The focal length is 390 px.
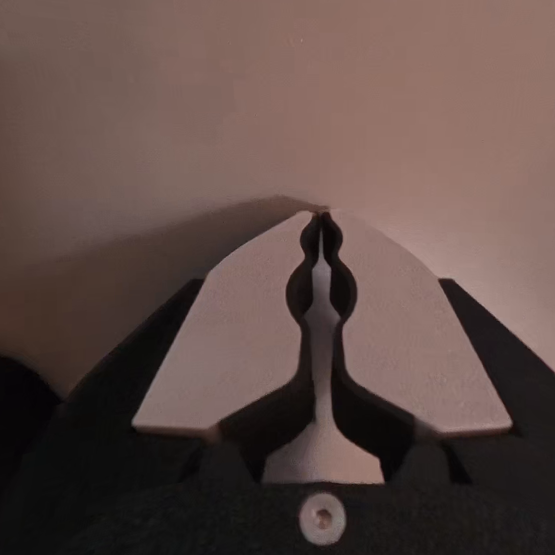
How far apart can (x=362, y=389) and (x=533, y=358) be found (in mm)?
34

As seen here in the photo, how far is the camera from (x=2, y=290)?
0.140m

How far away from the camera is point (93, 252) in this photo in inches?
5.57

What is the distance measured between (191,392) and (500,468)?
51 millimetres

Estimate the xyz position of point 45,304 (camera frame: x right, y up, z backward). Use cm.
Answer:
(-7.5, -0.8, -14.2)

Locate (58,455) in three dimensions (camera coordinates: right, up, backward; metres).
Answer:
(-0.032, -0.026, -0.067)

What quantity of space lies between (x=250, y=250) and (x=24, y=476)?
0.063 metres

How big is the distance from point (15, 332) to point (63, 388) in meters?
0.024

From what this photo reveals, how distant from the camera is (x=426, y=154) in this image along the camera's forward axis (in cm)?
14.9

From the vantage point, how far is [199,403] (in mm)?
72

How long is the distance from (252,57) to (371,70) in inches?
1.79

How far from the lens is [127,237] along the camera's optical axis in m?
0.142

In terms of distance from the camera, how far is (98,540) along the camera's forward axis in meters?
0.054

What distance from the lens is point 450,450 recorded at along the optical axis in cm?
6.1

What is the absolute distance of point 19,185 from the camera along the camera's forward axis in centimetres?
13.6

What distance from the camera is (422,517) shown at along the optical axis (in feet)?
0.167

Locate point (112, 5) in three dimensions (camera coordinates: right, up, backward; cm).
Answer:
(-5.4, 9.1, -13.0)
